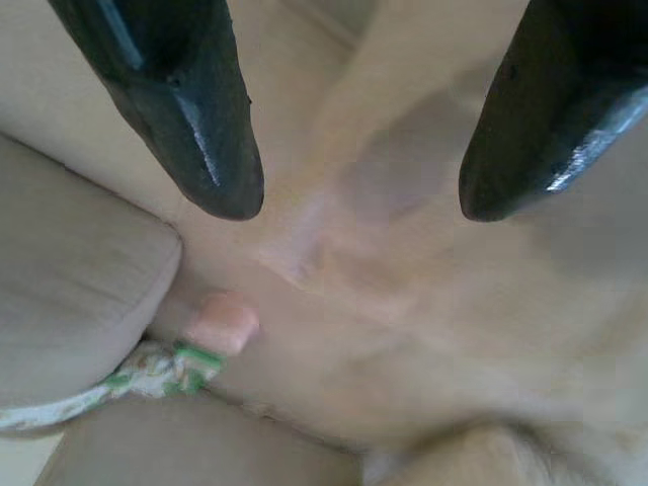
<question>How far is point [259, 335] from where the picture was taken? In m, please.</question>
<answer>It's roughly 0.540 meters from the lens.</answer>
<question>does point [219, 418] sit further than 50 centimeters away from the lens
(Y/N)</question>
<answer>Y</answer>
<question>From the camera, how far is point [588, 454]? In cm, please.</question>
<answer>I'd say 54.9 centimeters.</answer>
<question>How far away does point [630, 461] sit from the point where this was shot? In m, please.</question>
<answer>Estimated at 0.532 meters.</answer>
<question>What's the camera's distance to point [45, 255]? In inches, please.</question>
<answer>Maybe 13.5 inches.</answer>
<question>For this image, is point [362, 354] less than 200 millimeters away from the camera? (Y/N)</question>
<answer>N</answer>
